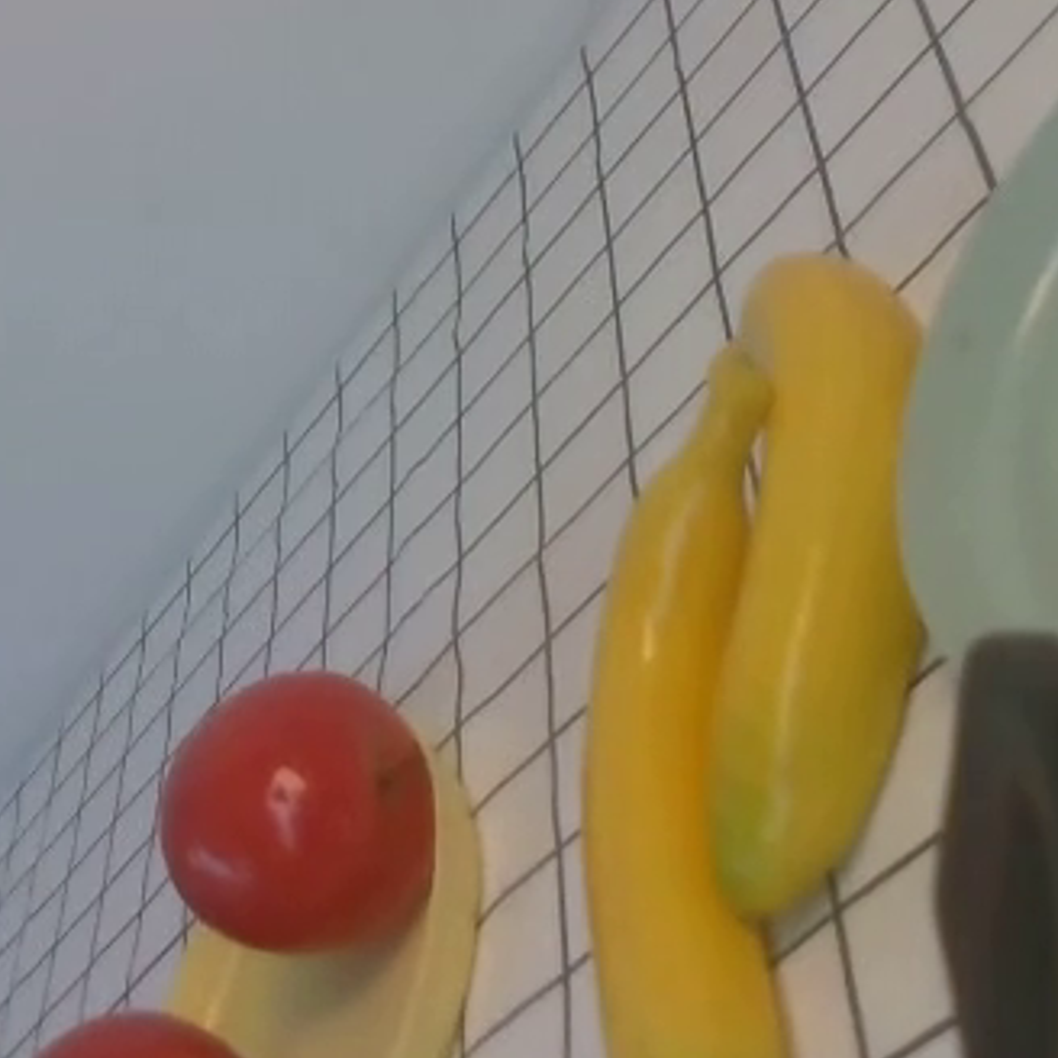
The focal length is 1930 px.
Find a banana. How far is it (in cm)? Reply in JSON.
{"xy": [824, 646], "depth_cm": 41.8}
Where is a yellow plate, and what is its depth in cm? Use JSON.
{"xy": [349, 1033], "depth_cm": 56.8}
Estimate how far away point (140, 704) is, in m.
0.893
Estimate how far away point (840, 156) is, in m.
0.562
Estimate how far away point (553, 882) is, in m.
0.518
